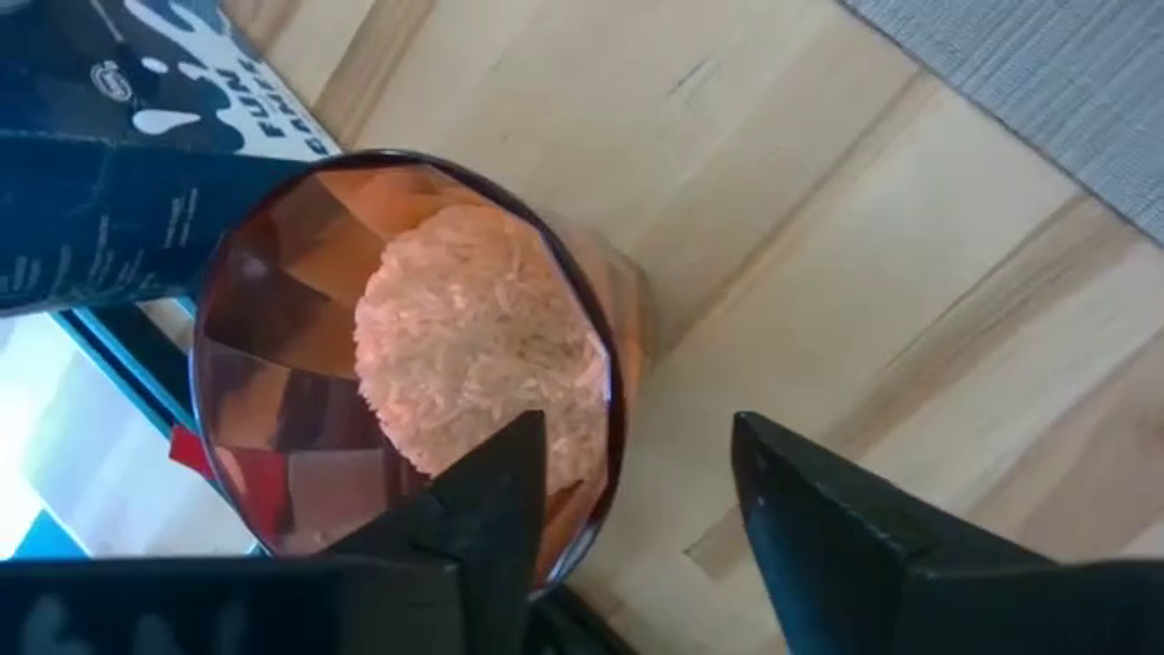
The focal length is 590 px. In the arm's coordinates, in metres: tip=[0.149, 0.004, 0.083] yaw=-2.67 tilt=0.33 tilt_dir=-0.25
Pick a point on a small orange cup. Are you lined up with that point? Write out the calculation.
Small orange cup: pixel (410, 346)
Spot straight below the gripper: (688, 351)
Gap right in the picture ≈ -0.052 m
Gap up in the picture ≈ 0.014 m
Picture right, in the arm's axes = (cos(yaw), sin(yaw)) = (cos(-2.67), sin(-2.67)) = (-0.891, -0.454)
Picture up, in the arm's axes = (-sin(yaw), cos(yaw)) = (0.454, -0.891)
Move = gap right × picture right + gap up × picture up = -0.052 × (-0.891, -0.454) + 0.014 × (0.454, -0.891) = (0.053, 0.011) m
Target = tip + move = (0.149, 0.004) + (0.053, 0.011) = (0.202, 0.015) m
Distance to move = √(0.053² + 0.011²) = 0.054 m
Lined up (within 0.02 m)? 0.054 ≥ 0.02, so no
